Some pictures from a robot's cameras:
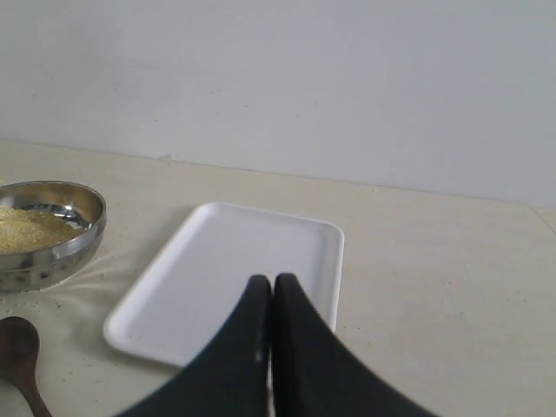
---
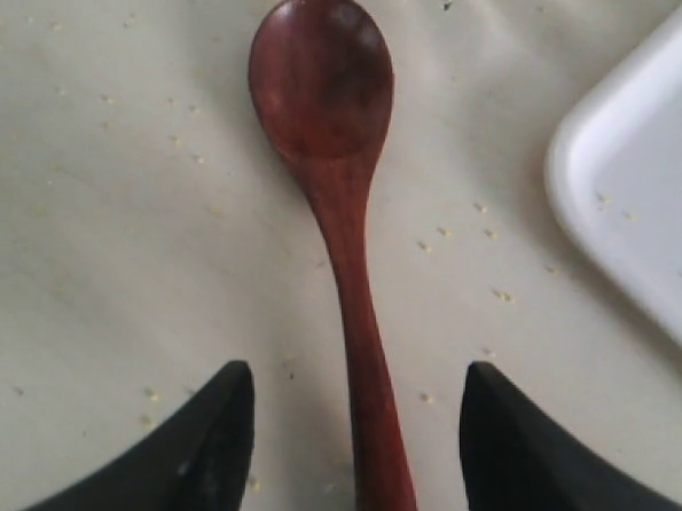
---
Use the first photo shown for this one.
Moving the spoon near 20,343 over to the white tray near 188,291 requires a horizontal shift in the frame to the right.
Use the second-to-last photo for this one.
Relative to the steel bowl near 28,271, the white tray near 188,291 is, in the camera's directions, 124 mm to the right, 32 mm down and 60 mm forward.
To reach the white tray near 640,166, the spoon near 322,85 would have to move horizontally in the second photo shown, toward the right.
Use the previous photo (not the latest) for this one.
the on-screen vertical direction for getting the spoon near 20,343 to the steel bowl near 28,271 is up
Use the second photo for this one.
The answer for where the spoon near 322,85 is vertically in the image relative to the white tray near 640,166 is up.
